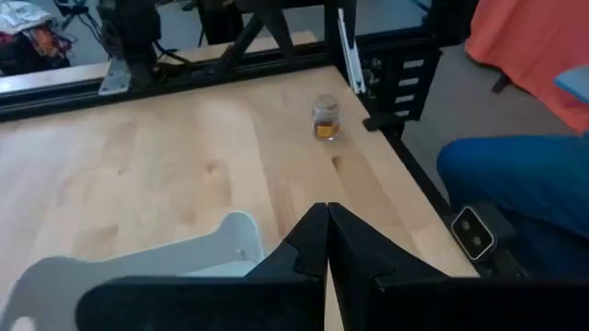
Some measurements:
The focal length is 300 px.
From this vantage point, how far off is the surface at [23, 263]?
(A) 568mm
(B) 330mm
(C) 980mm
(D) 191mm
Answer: B
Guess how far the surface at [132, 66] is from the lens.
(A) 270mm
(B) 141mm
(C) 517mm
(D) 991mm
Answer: C
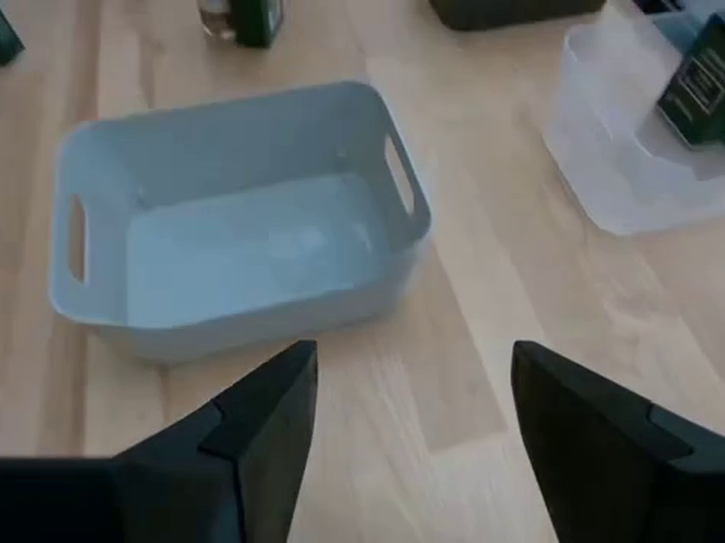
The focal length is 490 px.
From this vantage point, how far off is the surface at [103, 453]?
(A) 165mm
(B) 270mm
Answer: B
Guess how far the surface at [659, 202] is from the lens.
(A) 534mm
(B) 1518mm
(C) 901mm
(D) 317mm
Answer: D
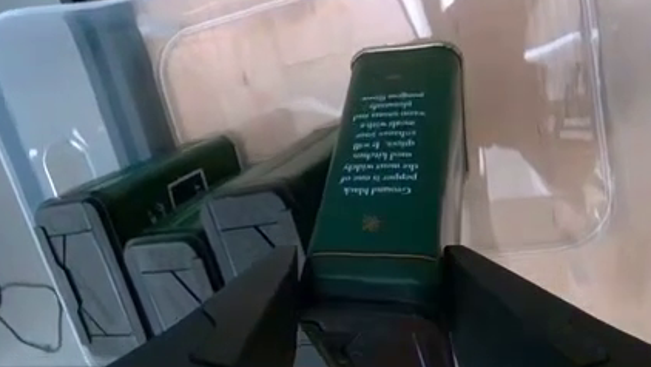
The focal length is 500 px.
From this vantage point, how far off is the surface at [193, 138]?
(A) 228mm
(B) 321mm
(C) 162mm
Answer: A
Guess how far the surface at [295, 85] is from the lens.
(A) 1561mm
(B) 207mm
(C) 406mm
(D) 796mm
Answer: B
